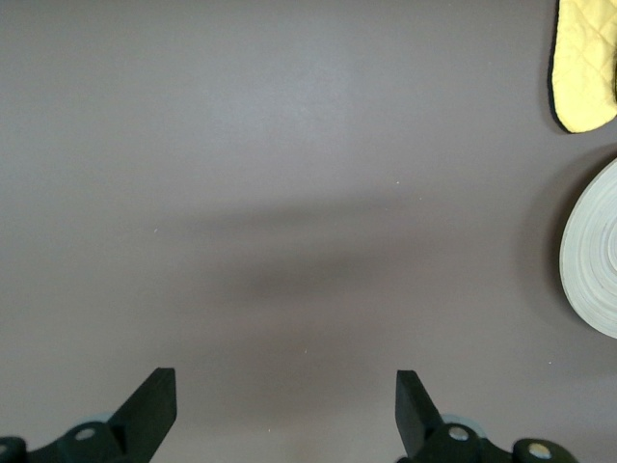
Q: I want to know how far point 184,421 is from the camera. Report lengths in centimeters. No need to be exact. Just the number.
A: 58
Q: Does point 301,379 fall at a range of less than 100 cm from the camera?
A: yes
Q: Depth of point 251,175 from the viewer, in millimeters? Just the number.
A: 501
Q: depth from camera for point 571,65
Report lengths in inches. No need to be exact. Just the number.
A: 19
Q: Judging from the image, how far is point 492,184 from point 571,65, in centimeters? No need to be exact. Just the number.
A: 17
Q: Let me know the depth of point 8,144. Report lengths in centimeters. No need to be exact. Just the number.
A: 48
